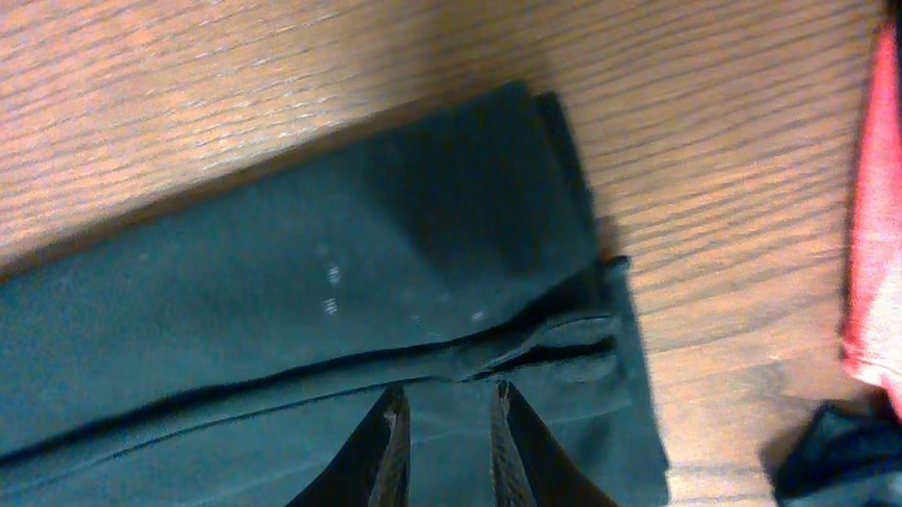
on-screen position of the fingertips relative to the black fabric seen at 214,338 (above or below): Below
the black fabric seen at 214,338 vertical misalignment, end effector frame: 20 mm down
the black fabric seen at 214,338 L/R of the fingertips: Left
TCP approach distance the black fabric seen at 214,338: 56 mm
